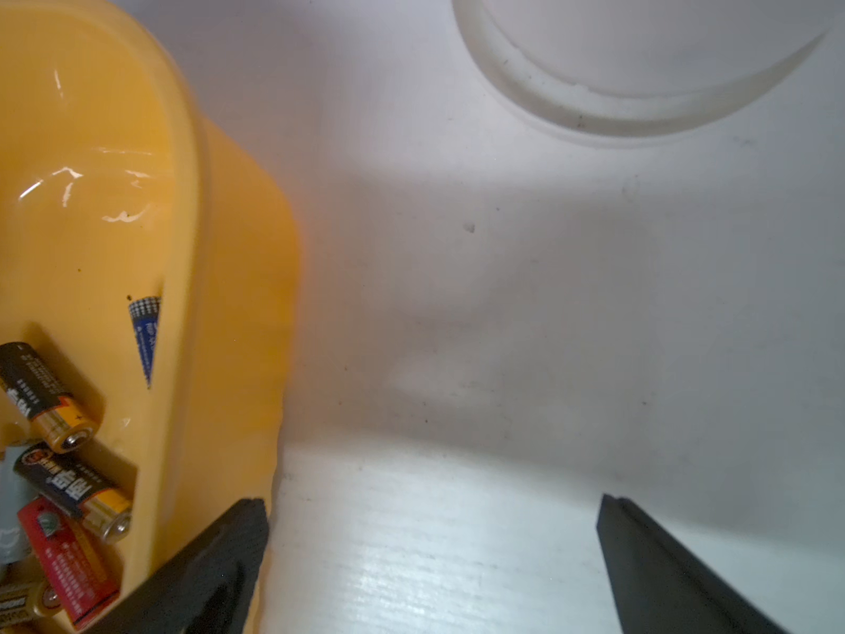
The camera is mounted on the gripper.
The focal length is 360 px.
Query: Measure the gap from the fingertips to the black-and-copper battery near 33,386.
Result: About 16.0 cm
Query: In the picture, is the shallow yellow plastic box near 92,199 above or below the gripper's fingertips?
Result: Above
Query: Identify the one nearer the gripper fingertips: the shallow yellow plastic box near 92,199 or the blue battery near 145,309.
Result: The blue battery
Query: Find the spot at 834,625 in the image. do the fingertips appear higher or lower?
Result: Higher
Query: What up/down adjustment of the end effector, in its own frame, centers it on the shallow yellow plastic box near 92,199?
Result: Up 6.2 cm
